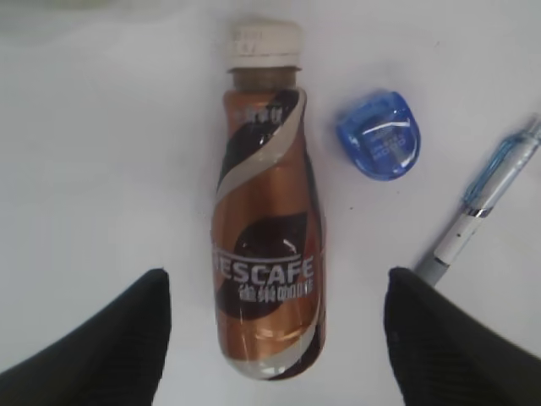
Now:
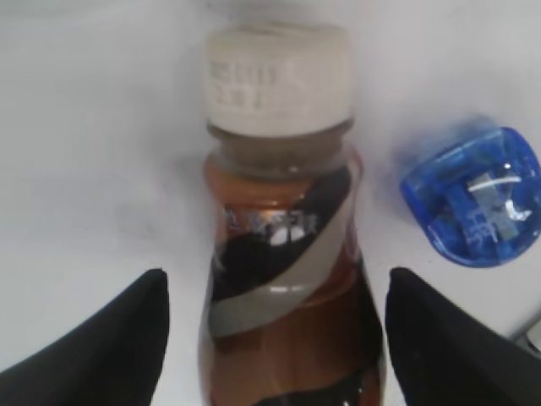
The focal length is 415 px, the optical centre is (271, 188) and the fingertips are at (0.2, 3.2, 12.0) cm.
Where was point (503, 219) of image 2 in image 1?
[393, 143]
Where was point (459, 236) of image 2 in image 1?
[368, 155]
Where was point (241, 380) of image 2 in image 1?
[240, 213]
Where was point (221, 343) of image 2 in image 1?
[231, 193]
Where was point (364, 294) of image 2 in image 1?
[310, 174]
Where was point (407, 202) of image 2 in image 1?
[339, 138]
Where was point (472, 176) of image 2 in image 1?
[376, 119]
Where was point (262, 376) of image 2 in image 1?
[252, 208]
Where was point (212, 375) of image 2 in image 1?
[225, 214]
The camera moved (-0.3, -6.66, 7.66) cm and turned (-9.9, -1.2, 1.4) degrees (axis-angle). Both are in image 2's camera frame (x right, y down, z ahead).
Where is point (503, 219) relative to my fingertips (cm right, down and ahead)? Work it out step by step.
In image 1: (393, 143)
Lens distortion: small
Without the rotation = (393, 143) rotated by (9.9, 1.2, -1.4) degrees = (405, 64)
Parallax in y = 64 − 219 = -155 px
Pixels from centre = 64 − 188 = -124 px
Depth = (focal length × move down − pixels from centre × move ahead) ÷ parallax = (415 × (-6.66) − (-124) × 7.66) ÷ (-155) = (-2763.9 − (-949.84)) ÷ (-155) = -1814.06 ÷ (-155) = 11.7 cm
Right of the camera = (x − centre x) × depth ÷ focal length = (503 − 271) × 11.7 ÷ 415 = 6.5 cm
Down from the camera = (y − centre y) × depth ÷ focal length = (219 − 188) × 11.7 ÷ 415 = 0.9 cm
From the fingertips = (right, down, depth) − fingertips = (6.5, 0.9, 11.7) − (0.2, 3.2, 12.0) = (6.3, -2.3, -0.3) cm
Between the fingers? no
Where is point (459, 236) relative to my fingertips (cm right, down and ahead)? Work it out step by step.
In image 1: (368, 155)
Lens distortion: small
Without the rotation = (368, 155) rotated by (9.9, 1.2, -1.4) degrees = (379, 78)
Parallax in y = 78 − 236 = -158 px
Pixels from centre = 78 − 188 = -110 px
Depth = (focal length × move down − pixels from centre × move ahead) ÷ parallax = (415 × (-6.66) − (-110) × 7.66) ÷ (-158) = (-2763.9 − (-842.6)) ÷ (-158) = -1921.3 ÷ (-158) = 12.2 cm
Right of the camera = (x − centre x) × depth ÷ focal length = (459 − 271) × 12.2 ÷ 415 = 5.5 cm
Down from the camera = (y − centre y) × depth ÷ focal length = (236 − 188) × 12.2 ÷ 415 = 1.4 cm
From the fingertips = (right, down, depth) − fingertips = (5.5, 1.4, 12.2) − (0.2, 3.2, 12.0) = (5.3, -1.8, 0.2) cm
Between the fingers? no
